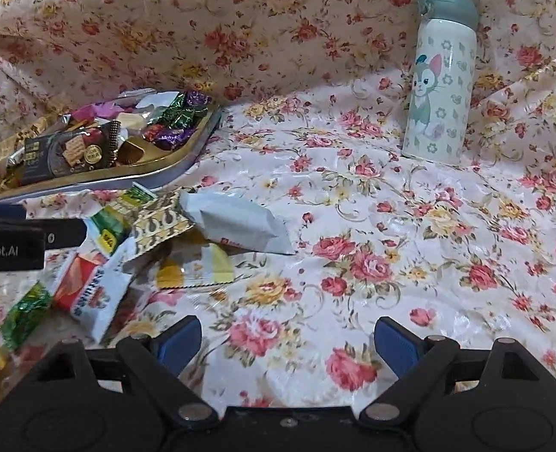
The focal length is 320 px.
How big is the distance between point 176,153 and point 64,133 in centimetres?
14.5

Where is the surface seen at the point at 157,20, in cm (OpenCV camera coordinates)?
(-14.7, -25.0, 30.9)

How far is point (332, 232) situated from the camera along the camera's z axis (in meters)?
0.229

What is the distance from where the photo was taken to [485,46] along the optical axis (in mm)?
256

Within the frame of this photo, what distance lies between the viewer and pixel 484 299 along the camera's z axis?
6.67 inches

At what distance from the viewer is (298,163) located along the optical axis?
0.953 ft

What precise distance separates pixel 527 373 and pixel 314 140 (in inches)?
12.19

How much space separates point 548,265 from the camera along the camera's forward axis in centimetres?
18.1

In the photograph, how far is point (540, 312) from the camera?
153 mm

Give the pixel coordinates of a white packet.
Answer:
(237, 223)

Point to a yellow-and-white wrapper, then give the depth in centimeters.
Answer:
(197, 271), 20.5 centimeters

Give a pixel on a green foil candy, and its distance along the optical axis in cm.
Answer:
[24, 314], 17.2 cm

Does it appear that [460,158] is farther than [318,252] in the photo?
Yes

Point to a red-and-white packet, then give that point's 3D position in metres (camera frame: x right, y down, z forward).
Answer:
(88, 291), at (-0.125, 0.041, 0.181)

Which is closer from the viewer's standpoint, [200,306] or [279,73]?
[200,306]

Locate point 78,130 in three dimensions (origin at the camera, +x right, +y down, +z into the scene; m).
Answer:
(-0.209, -0.102, 0.278)

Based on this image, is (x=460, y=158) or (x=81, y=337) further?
(x=460, y=158)

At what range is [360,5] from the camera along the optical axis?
28.1 cm

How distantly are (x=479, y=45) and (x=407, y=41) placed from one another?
0.289 feet

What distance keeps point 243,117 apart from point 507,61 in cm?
33.0

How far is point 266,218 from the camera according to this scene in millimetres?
214
